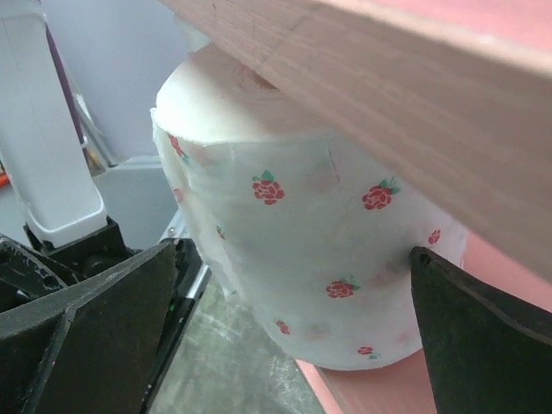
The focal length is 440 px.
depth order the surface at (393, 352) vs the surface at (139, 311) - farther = The surface at (393, 352).
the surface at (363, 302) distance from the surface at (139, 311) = 0.073 m.
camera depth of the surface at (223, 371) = 0.424 m.
